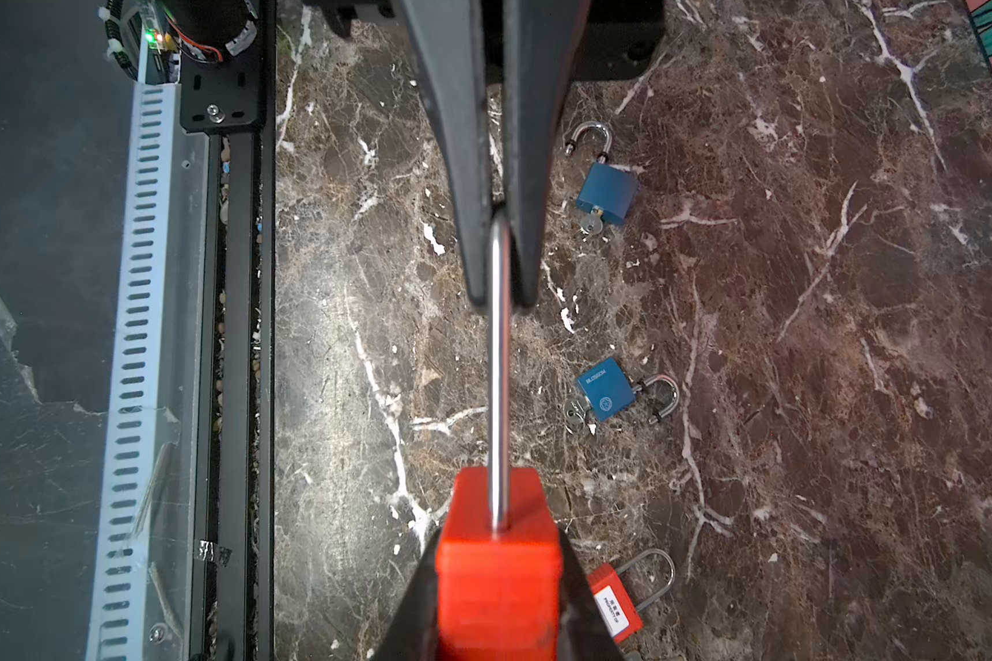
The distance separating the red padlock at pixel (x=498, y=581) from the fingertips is 1 inch.
